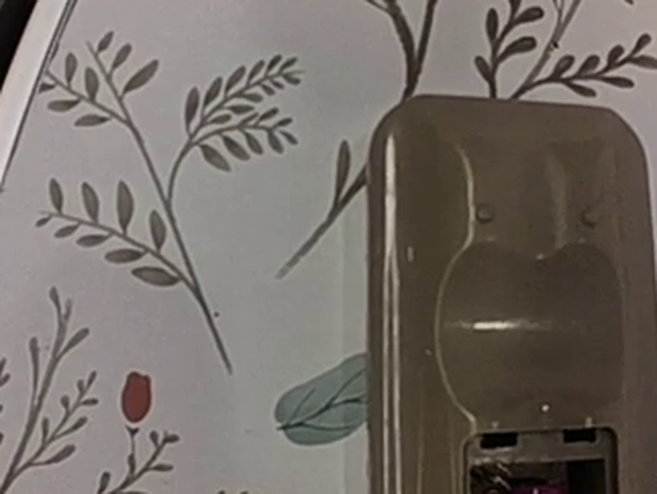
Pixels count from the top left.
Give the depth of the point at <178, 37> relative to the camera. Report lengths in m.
0.131
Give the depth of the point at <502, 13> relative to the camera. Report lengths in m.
0.133
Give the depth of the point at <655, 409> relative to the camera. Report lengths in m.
0.101
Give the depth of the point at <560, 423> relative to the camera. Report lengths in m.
0.096
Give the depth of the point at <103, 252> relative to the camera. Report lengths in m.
0.122
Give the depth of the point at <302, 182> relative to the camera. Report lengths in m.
0.125
